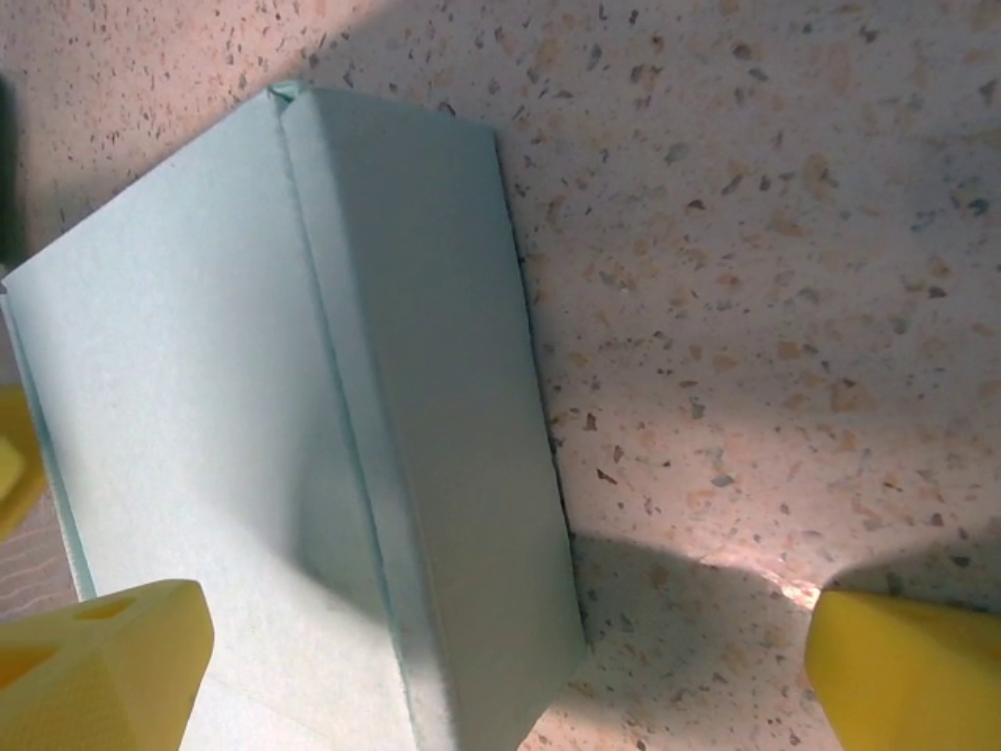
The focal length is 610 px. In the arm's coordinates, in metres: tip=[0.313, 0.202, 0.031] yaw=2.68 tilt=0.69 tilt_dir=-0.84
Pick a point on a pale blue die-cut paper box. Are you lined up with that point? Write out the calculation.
Pale blue die-cut paper box: pixel (272, 351)
Spot straight below the gripper: (511, 609)
Gap right in the image ~ -0.031 m
Gap up in the image ~ 0.039 m
Image right, in the arm's axes = (cos(yaw), sin(yaw)) = (cos(2.68), sin(2.68)) = (-0.895, 0.445)
Image up, in the arm's axes = (-sin(yaw), cos(yaw)) = (-0.445, -0.895)
Move = gap right * image right + gap up * image up = -0.031 * (-0.895, 0.445) + 0.039 * (-0.445, -0.895) = (0.010, -0.049) m
New position = tip + move = (0.313, 0.202) + (0.010, -0.049) = (0.323, 0.153) m
Distance to move = sqrt(0.010**2 + (-0.049)**2) = 0.050 m
Lined up (within 0.02 m)? 0.050 >= 0.02, so no
